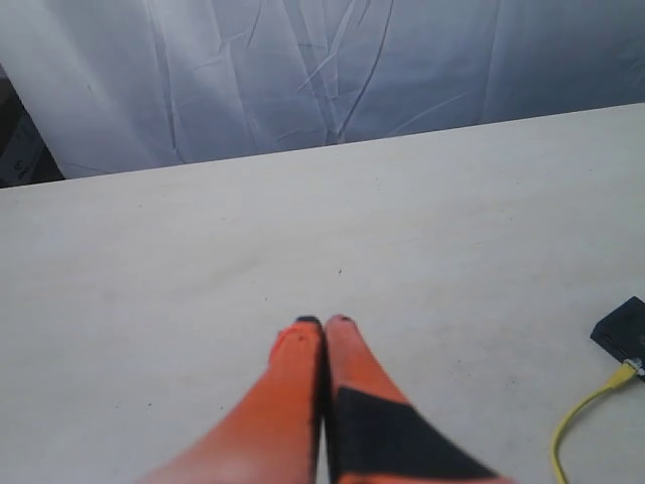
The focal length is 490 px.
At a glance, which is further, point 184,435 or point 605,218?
point 605,218

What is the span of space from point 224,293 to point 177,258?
0.269 feet

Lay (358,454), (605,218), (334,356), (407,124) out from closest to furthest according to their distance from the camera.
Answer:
(358,454)
(334,356)
(605,218)
(407,124)

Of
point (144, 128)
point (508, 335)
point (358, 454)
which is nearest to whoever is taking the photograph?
point (358, 454)

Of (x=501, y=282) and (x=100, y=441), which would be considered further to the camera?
(x=501, y=282)

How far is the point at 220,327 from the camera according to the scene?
496 millimetres

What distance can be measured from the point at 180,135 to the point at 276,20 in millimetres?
241

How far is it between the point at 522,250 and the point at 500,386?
6.62 inches

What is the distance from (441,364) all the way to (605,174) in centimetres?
34.9

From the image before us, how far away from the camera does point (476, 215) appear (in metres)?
0.584

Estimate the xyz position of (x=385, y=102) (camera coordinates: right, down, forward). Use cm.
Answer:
(10.8, -19.6, 82.8)

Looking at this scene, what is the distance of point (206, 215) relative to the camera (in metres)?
0.618

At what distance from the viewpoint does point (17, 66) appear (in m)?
0.692

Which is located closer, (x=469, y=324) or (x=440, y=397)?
(x=440, y=397)

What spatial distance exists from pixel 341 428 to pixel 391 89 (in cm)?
78.5

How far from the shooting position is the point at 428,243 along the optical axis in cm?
55.7

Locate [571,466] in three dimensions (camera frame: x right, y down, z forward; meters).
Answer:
(0.191, 0.187, 0.380)

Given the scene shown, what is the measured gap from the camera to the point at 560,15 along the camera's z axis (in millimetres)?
750

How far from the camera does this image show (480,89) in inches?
32.41

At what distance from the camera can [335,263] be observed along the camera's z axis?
0.545 metres

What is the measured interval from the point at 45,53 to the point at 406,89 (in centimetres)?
53.3

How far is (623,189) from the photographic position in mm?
599

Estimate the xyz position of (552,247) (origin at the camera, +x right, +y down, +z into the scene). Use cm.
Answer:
(25.1, 3.0, 54.0)
